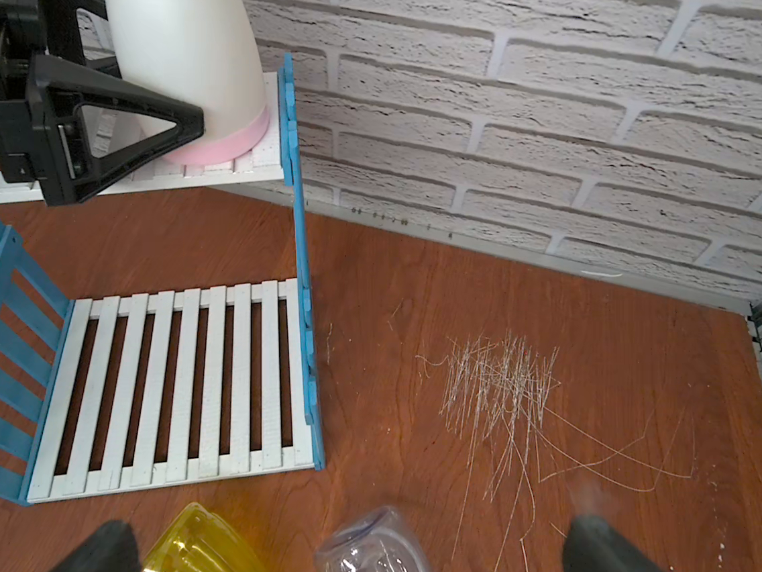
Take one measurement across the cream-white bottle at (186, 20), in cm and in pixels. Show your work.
Actual size ≈ 7.4 cm
Edges: (113, 41), (242, 4)
Apparent size = √((242 − 113)² + (41 − 4)²) = 134 px
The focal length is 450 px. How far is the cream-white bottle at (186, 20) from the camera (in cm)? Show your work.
Depth = focal length × actual size / apparent size = 450 × 7.4 / 134 = 24.9 cm
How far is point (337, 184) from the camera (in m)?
0.650
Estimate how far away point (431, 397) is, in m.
0.513
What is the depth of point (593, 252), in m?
0.614
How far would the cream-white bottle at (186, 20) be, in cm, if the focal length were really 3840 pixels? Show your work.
Depth = focal length × actual size / apparent size = 3840 × 7.4 / 134 = 212.1 cm
